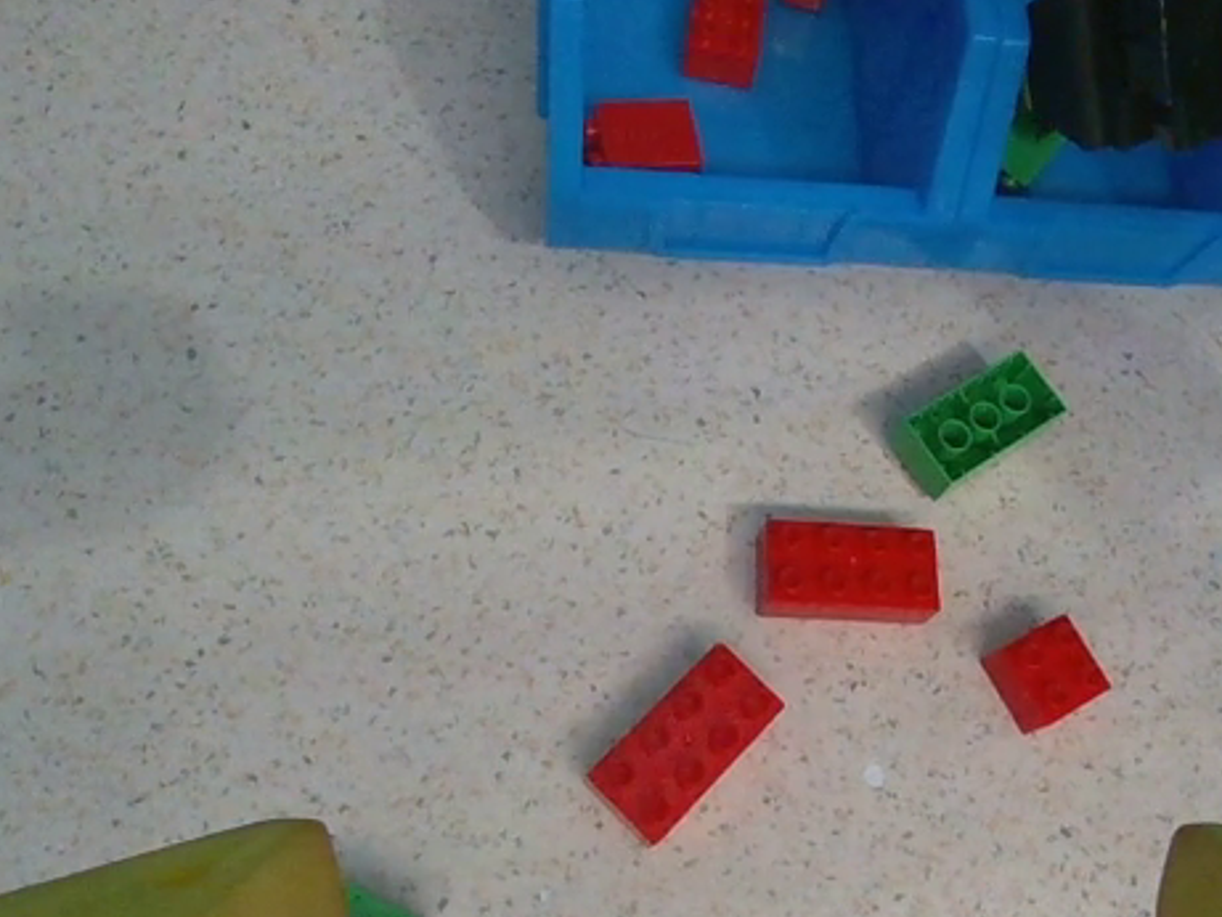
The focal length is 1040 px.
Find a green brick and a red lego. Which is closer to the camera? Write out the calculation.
Green brick: at (992, 409), depth: about 40.4 cm
Red lego: at (687, 740), depth: about 33.9 cm
Compare the depths: 33.9 < 40.4
Answer: red lego
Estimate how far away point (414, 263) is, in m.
0.406
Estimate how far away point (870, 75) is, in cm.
45.3
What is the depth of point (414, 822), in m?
0.332
